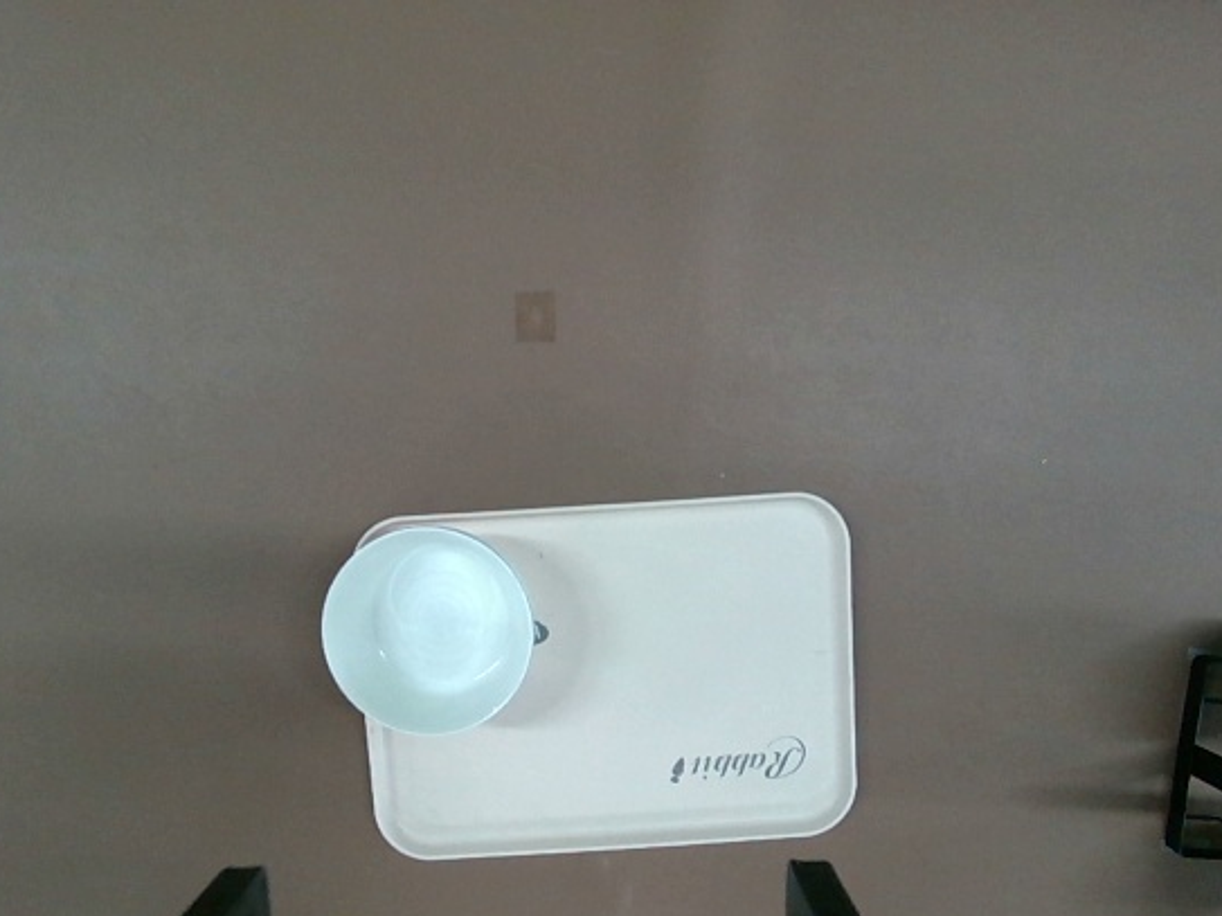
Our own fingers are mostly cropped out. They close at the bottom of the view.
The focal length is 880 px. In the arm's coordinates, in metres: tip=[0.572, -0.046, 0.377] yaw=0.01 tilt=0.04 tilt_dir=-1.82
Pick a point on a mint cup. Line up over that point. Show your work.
Mint cup: pixel (433, 631)
Going straight down, the gripper lands at: (578, 570)
Error right in the image ≈ -0.088 m
Error up in the image ≈ -0.033 m
Image right, in the arm's axes = (cos(yaw), sin(yaw)) = (cos(0.01), sin(0.01)) = (1.000, 0.010)
Image up, in the arm's axes = (-sin(yaw), cos(yaw)) = (-0.010, 1.000)
Move = error right · image right + error up · image up = -0.088 · (1.000, 0.010) + (-0.033) · (-0.010, 1.000) = (-0.088, -0.034) m
New position = tip + move = (0.572, -0.046) + (-0.088, -0.034) = (0.484, -0.080) m
Distance to move = √((-0.088)² + (-0.034)²) = 0.094 m
Lined up before the move (within 0.02 m)? 0.094 ≥ 0.02, so no
